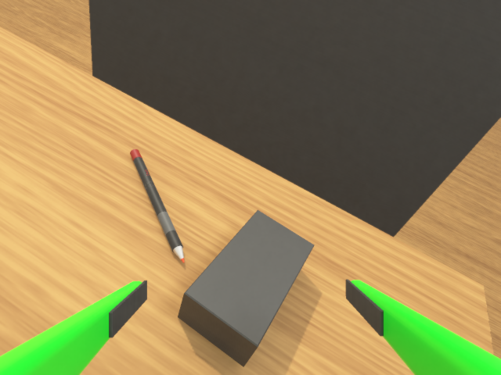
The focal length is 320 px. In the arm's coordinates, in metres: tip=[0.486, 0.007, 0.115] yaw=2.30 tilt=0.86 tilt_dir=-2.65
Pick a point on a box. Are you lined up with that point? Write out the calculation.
Box: pixel (245, 287)
Spot straight below the gripper: (212, 357)
Error right in the picture ≈ 0.014 m
Error up in the picture ≈ 0.035 m
Picture right, in the arm's axes = (cos(yaw), sin(yaw)) = (cos(2.30), sin(2.30)) = (-0.666, 0.746)
Picture up, in the arm's axes = (-sin(yaw), cos(yaw)) = (-0.746, -0.666)
Move = error right * picture right + error up * picture up = 0.014 * (-0.666, 0.746) + 0.035 * (-0.746, -0.666) = (-0.035, -0.013) m
Target = tip + move = (0.486, 0.007) + (-0.035, -0.013) = (0.451, -0.006) m
Length of the move = sqrt((-0.035)^2 + (-0.013)^2) = 0.037 m
Lined up (within 0.02 m)? 0.037 >= 0.02, so no
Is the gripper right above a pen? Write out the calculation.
Pen: pixel (158, 205)
Spot straight below the gripper: (212, 357)
Error right in the picture ≈ -0.061 m
Error up in the picture ≈ 0.121 m
Picture right, in the arm's axes = (cos(yaw), sin(yaw)) = (cos(2.30), sin(2.30)) = (-0.666, 0.746)
Picture up, in the arm's axes = (-sin(yaw), cos(yaw)) = (-0.746, -0.666)
Move = error right * picture right + error up * picture up = -0.061 * (-0.666, 0.746) + 0.121 * (-0.746, -0.666) = (-0.050, -0.126) m
Target = tip + move = (0.486, 0.007) + (-0.050, -0.126) = (0.436, -0.119) m
Length of the move = sqrt((-0.050)^2 + (-0.126)^2) = 0.136 m
Lined up (within 0.02 m)? 0.136 >= 0.02, so no
